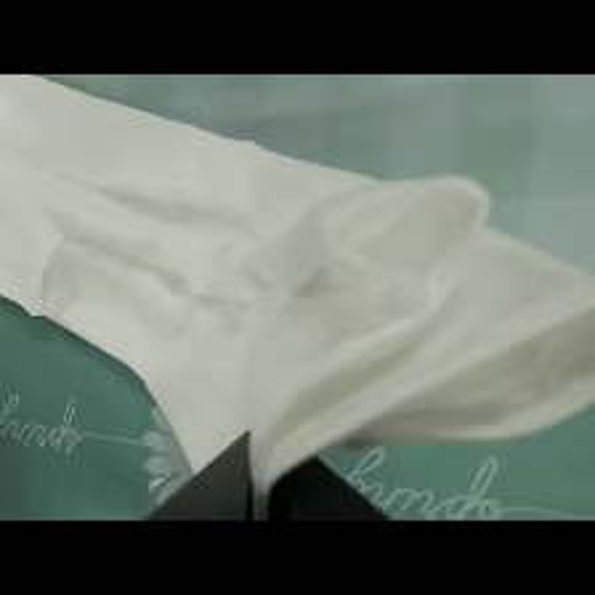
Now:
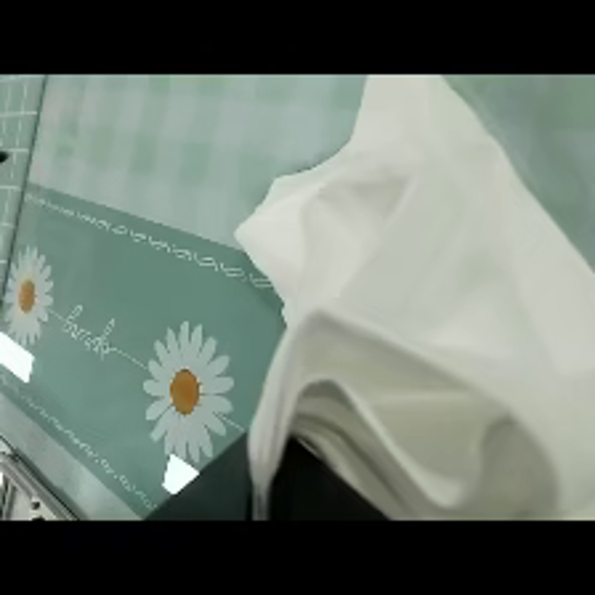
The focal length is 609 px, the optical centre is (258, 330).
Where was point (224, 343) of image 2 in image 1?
out of view
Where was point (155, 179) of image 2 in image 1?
out of view
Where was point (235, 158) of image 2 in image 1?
out of view
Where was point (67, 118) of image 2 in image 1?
out of view
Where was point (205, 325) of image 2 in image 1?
out of view
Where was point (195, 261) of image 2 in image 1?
out of view
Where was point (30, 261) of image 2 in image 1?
out of view
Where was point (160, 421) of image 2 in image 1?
out of view
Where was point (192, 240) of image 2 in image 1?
out of view
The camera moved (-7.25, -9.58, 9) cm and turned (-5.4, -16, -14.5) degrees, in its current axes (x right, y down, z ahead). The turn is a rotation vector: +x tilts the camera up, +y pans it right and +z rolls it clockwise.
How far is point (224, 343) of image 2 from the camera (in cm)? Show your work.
Same point in image 1: out of view, so can't triangulate
Depth ≈ 51.9 cm
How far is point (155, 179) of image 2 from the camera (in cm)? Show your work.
Same point in image 1: out of view, so can't triangulate
Depth ≈ 59.7 cm
